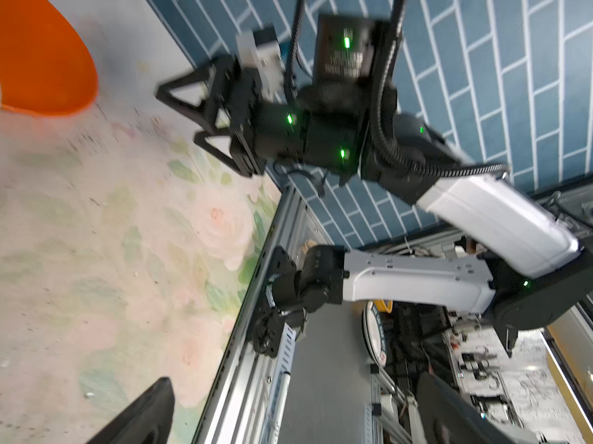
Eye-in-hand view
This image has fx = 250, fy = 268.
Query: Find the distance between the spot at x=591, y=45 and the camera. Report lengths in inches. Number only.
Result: 16.7
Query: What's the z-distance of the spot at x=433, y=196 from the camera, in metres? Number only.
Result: 0.236
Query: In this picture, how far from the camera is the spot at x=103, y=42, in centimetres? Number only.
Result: 34.4
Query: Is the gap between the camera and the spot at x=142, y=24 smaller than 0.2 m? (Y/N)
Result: N.
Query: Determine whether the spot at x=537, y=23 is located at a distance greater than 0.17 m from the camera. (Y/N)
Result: Y.
